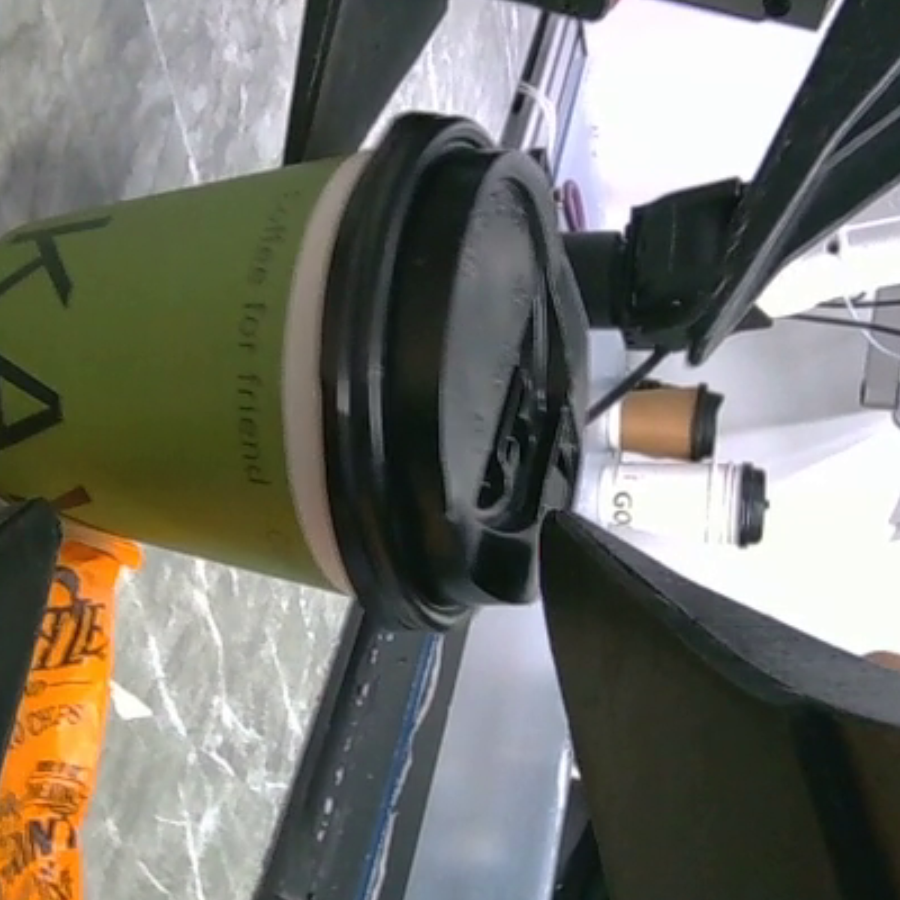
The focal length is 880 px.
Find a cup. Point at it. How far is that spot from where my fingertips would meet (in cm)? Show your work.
Where the fingertips would meet: at (292, 526), depth ≈ 14.9 cm
Cup: at (302, 372), depth ≈ 12.6 cm
Ahead = object depth - fingertip depth = 12.6 - 14.9 = -2.3 cm
Right of the fingertips ≈ 0.2 cm
Down from the fingertips ≈ -2.5 cm
Distance = sqrt(ahead^2 + right^2 + down^2) = sqrt((-2.3)^2 + 0.2^2 + (-2.5)^2) = 3.4 cm
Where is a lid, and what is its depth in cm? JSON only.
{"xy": [453, 347], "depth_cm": 12.6}
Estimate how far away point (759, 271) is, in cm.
15.5
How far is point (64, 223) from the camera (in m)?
0.17
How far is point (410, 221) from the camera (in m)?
0.13
